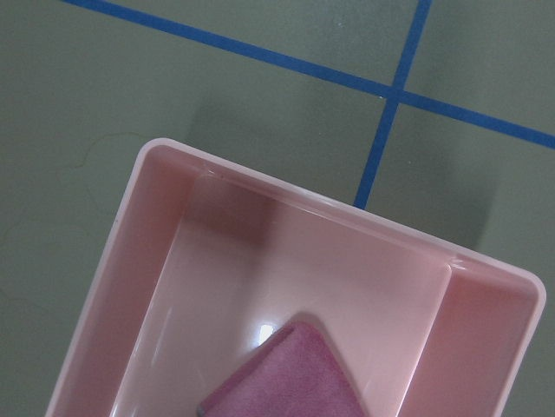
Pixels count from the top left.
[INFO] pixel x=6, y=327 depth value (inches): 13.4
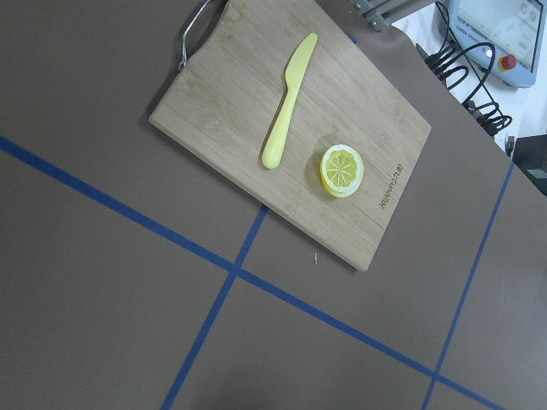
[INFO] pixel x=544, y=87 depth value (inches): 37.7
